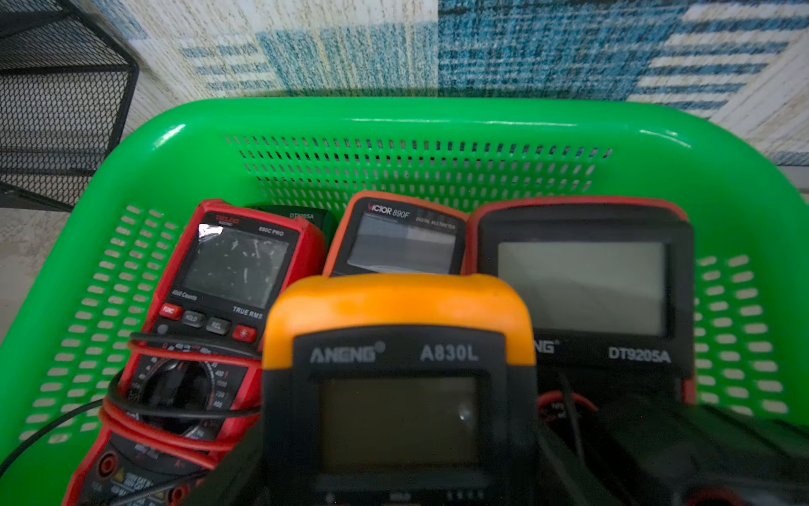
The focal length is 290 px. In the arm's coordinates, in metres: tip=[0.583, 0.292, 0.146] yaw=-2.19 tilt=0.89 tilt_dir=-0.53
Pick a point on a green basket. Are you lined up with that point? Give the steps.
Green basket: pixel (393, 119)
Spot straight below the gripper: (410, 405)
Offset right in the picture ~ -0.007 m
Offset up in the picture ~ 0.141 m
Picture right, in the arm's axes = (cos(yaw), sin(yaw)) = (cos(-2.19), sin(-2.19)) = (-0.580, -0.814)
Picture up, in the arm's axes = (-sin(yaw), cos(yaw)) = (0.814, -0.580)
Move = offset right * picture right + offset up * picture up = -0.007 * (-0.580, -0.814) + 0.141 * (0.814, -0.580) = (0.119, -0.076) m
Goal = tip + move = (0.583, 0.292) + (0.119, -0.076) = (0.702, 0.216) m
Length of the move = sqrt(0.119**2 + (-0.076)**2) = 0.141 m
Lined up (within 0.02 m)? 0.141 >= 0.02, so no
